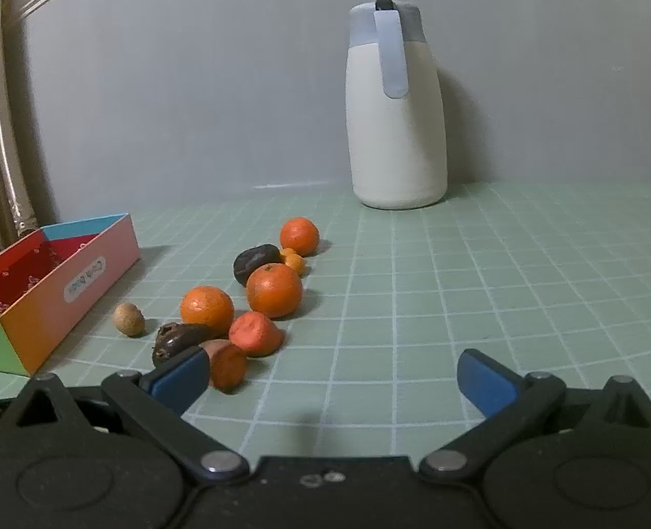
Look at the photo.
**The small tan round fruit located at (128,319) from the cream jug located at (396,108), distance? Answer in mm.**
About 364 mm apart.

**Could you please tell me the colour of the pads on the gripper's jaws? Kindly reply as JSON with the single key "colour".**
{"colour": "blue"}

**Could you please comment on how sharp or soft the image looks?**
The image looks slightly soft, but the main objects are still easy to make out.

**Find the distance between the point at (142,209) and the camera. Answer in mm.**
Somewhere near 697 mm.

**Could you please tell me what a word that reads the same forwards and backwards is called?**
It is called a palindrome.

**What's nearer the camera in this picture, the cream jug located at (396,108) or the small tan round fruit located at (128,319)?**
That would be the small tan round fruit.

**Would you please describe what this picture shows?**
A robot gripper faces a green surface with a white grid, where a group of orange and dark fruit-like items lies between an open colourful box and a pale jug with a handle.

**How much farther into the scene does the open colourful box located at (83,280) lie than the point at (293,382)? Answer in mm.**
About 104 mm.

